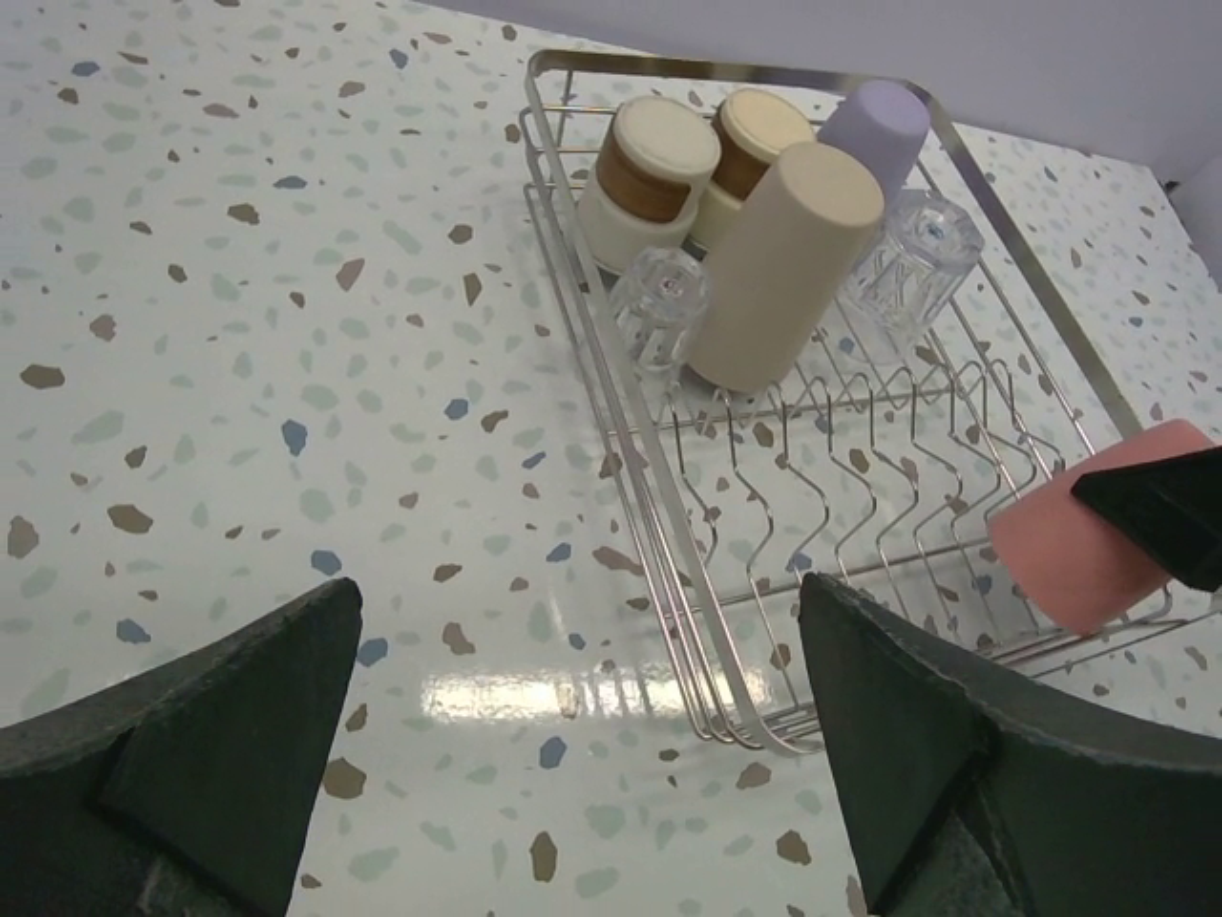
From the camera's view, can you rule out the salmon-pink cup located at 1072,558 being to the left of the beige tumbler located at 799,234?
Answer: yes
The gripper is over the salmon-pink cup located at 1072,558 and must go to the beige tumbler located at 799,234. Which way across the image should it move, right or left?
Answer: left
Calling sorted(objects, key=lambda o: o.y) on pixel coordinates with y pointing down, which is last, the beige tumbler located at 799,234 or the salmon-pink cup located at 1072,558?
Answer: the salmon-pink cup
